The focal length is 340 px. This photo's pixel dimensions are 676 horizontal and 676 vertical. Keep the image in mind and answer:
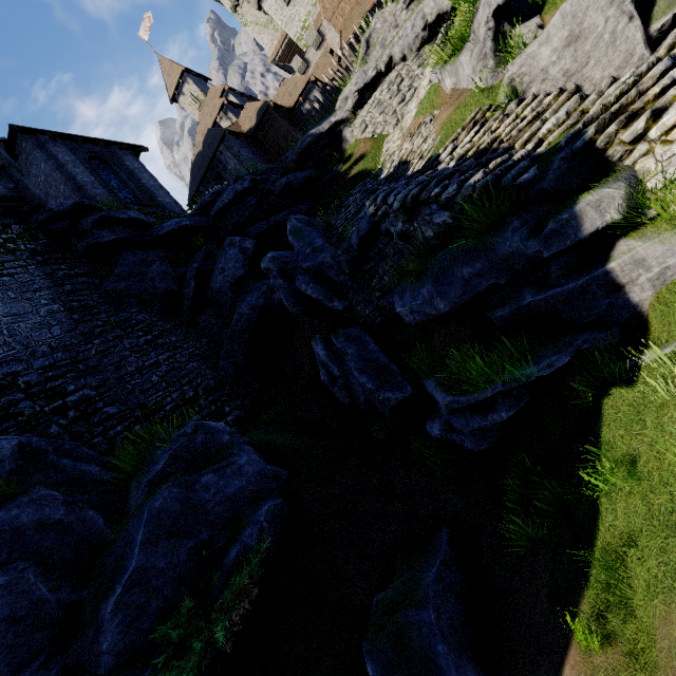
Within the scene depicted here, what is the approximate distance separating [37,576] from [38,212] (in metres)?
14.8

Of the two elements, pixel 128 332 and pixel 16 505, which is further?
pixel 128 332

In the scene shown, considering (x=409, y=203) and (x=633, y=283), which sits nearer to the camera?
(x=633, y=283)

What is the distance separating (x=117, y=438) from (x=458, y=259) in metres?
11.3

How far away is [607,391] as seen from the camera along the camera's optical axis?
193 inches

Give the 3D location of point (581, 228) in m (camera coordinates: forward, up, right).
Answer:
(4.46, 1.44, 3.22)

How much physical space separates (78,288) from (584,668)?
17653mm

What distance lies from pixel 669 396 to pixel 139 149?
27.8 metres

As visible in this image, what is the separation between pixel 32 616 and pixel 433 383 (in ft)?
26.8

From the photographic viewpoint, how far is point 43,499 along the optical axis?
260 inches

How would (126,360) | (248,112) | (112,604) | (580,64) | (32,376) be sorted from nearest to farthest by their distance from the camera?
(112,604), (580,64), (32,376), (126,360), (248,112)

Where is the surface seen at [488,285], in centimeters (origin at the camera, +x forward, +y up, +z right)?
(580, 90, 258)

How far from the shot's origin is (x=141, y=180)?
806 inches

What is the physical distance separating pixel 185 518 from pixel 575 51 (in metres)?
11.6

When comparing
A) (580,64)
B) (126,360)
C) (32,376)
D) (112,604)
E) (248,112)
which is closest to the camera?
(112,604)

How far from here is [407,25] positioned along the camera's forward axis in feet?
54.6

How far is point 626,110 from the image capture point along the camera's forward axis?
477 cm

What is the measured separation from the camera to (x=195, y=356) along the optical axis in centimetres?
1473

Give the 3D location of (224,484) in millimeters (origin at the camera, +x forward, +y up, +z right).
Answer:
(7555, -3270, -2538)

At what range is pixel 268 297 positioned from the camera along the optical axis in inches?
612

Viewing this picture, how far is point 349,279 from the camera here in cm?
1083

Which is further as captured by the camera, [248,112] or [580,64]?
[248,112]

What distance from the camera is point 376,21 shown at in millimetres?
17781
